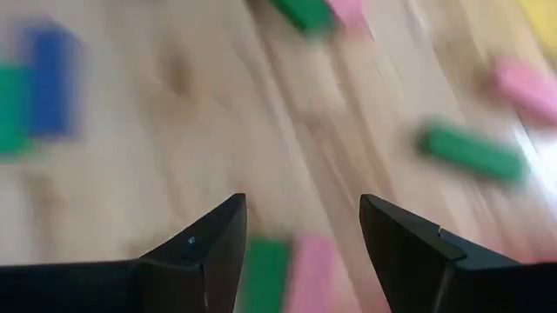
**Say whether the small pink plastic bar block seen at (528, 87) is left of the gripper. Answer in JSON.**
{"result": false}

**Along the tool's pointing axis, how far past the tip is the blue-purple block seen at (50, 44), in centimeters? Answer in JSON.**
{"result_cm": 10.1}

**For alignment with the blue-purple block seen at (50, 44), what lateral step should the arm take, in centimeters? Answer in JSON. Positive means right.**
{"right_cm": -16.3}

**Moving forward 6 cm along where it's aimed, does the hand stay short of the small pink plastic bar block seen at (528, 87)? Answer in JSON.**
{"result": true}

